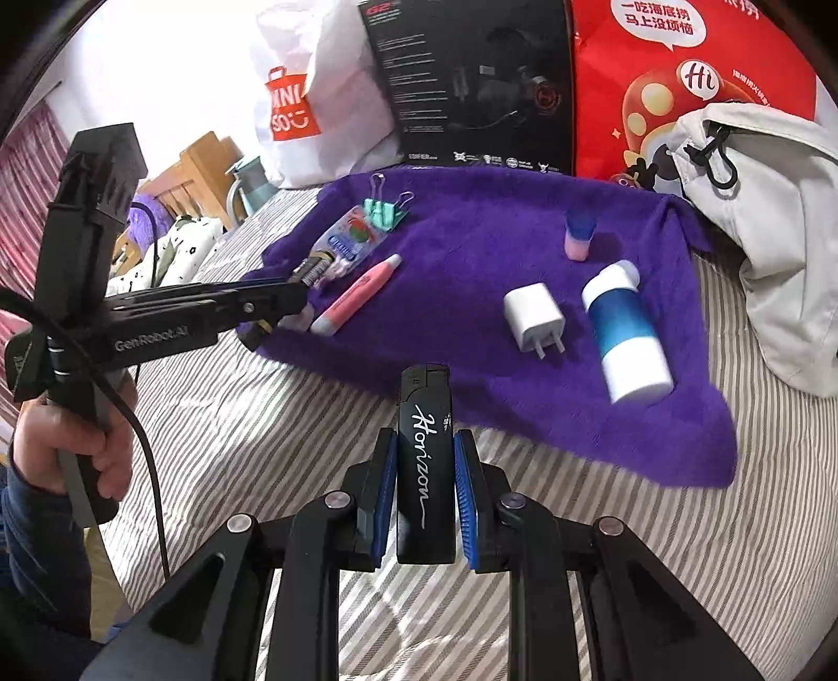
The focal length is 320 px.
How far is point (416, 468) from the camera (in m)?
0.111
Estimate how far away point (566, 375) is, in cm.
17.2
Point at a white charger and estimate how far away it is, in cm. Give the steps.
Position in the image: (533, 317)
Endpoints: (521, 287), (547, 346)
Size in the image = √((547 − 521)² + (346 − 287)²) = 64 px
True size ≈ 3.7 cm
Depth = focal length × true size ÷ size in the image = 320 × 3.7 ÷ 64 = 18.5 cm
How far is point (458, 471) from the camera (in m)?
0.103
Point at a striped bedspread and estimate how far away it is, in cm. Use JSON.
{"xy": [273, 435], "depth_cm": 20.0}
